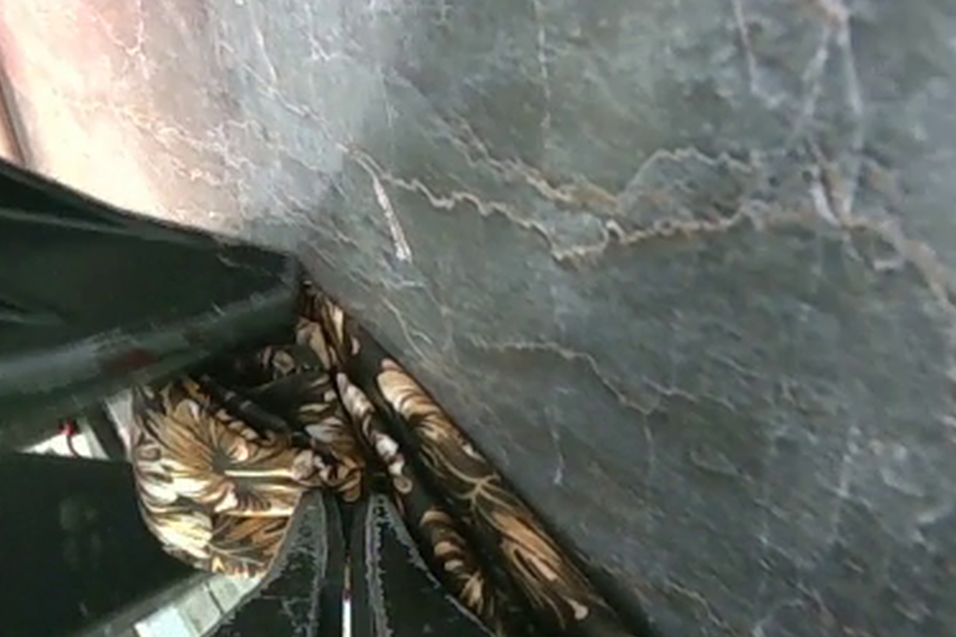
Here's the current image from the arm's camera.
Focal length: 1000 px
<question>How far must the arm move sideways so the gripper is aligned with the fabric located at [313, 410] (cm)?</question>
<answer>left 0.6cm</answer>
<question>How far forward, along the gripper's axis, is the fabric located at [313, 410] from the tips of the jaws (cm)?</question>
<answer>~0.9cm</answer>
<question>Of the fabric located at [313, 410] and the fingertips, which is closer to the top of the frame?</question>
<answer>the fabric located at [313, 410]</answer>
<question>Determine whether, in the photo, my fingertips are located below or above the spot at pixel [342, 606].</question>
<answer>above</answer>
